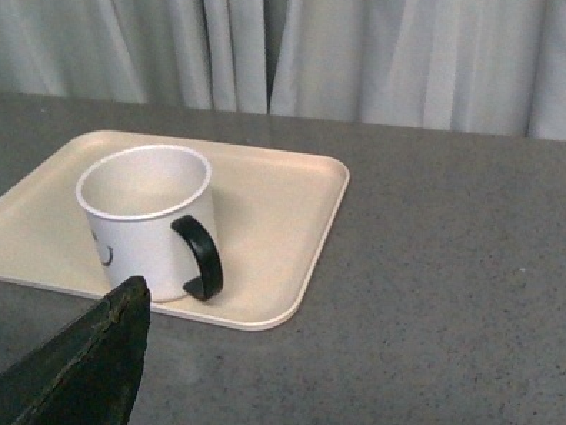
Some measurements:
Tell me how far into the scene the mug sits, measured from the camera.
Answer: 46.3 cm
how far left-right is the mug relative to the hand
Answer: 16.9 cm to the left
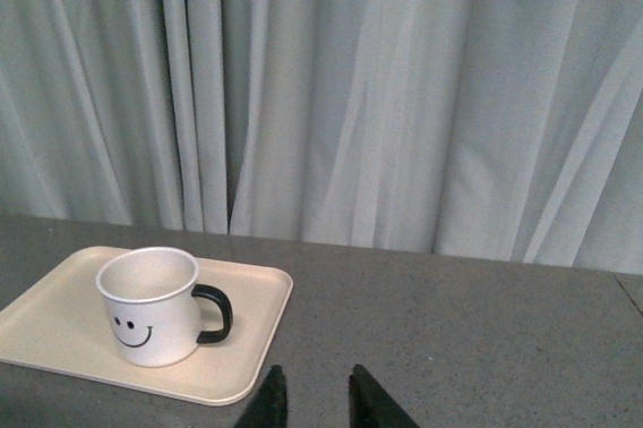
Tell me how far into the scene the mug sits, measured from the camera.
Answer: 41.7 cm
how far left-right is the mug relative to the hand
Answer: 11.8 cm to the left
